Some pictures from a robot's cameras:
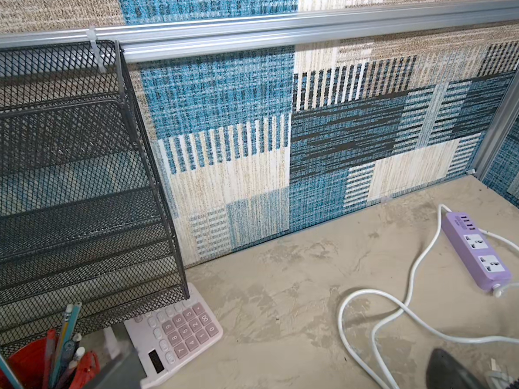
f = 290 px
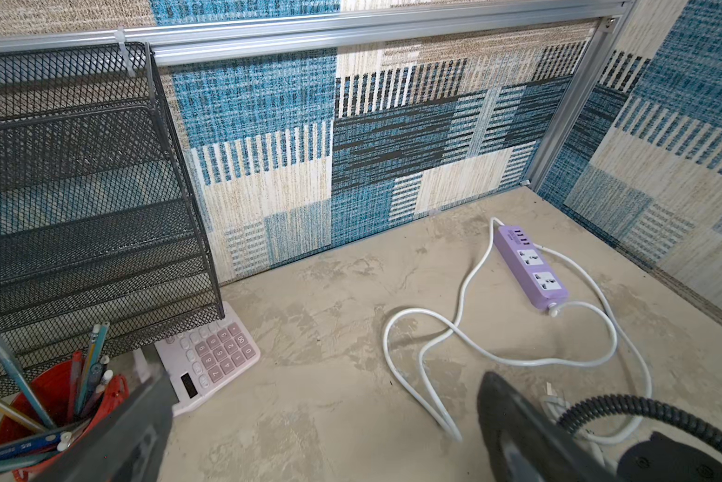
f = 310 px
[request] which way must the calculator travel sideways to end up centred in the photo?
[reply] right
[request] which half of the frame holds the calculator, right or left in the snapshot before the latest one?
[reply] left
